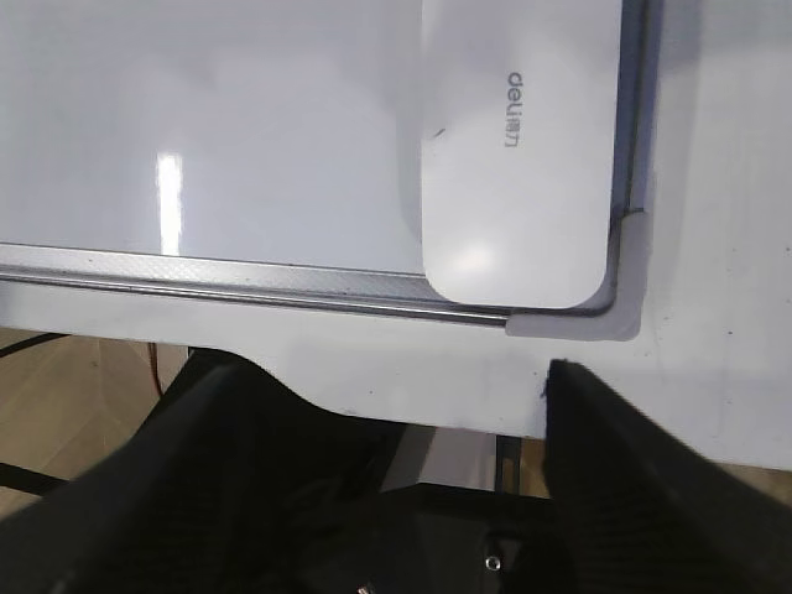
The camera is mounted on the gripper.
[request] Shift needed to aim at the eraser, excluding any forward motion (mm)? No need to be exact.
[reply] 42 mm right, 29 mm up
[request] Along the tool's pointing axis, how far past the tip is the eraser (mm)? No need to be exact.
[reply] around 92 mm
